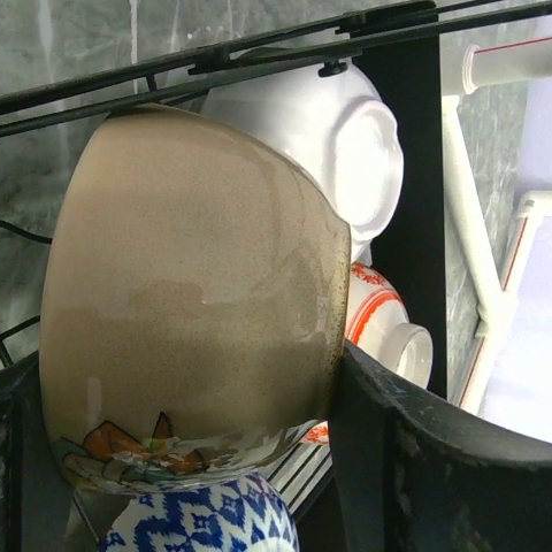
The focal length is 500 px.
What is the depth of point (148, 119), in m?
0.107
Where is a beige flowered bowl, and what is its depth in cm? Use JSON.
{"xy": [192, 265], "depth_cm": 9.8}
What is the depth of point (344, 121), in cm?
19.2
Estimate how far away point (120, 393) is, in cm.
9.7
